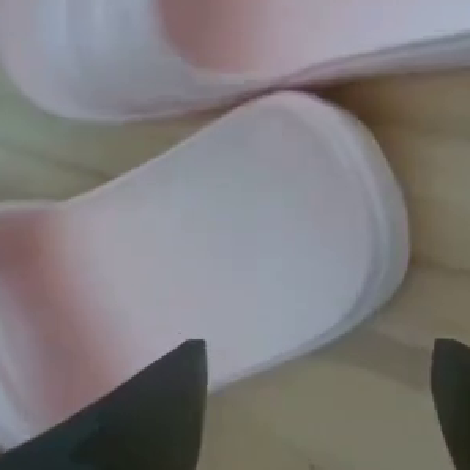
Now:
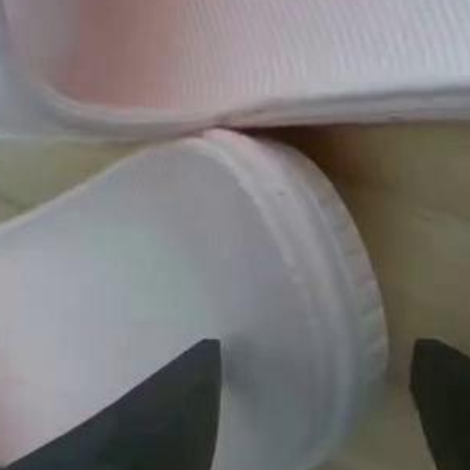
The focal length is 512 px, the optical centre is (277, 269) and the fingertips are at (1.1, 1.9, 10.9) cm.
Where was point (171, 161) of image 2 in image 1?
[257, 117]
